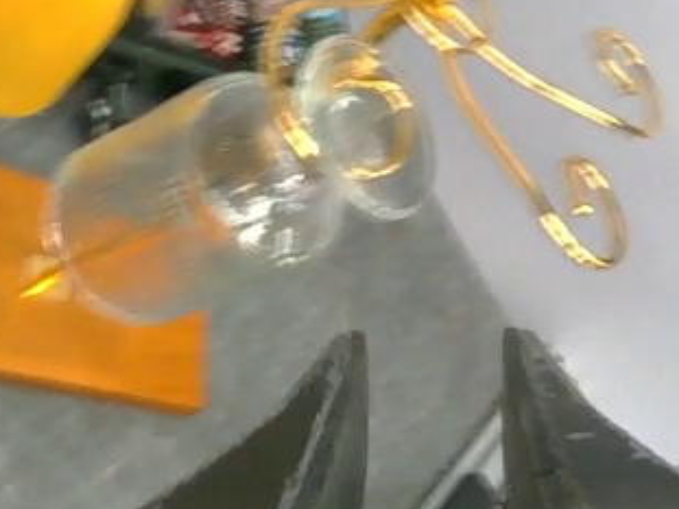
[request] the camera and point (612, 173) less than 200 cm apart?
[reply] yes
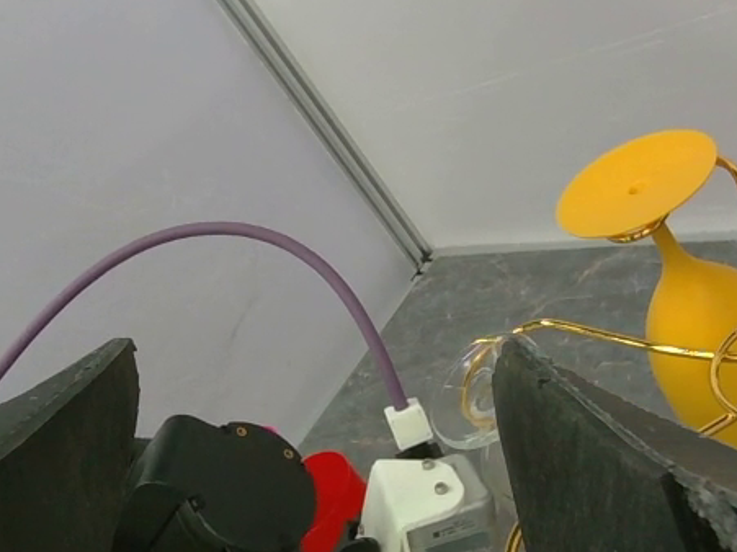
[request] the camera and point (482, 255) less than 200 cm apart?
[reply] yes
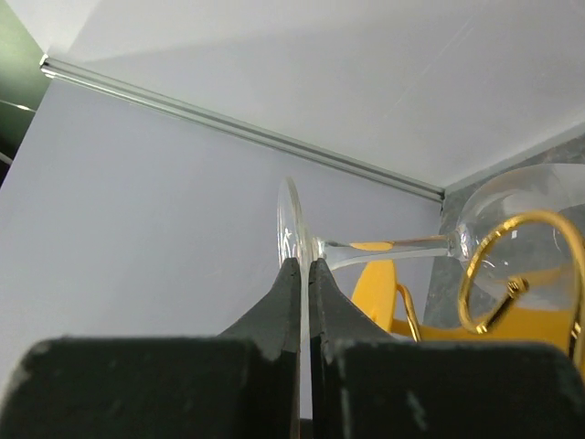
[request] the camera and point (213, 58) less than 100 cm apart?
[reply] yes
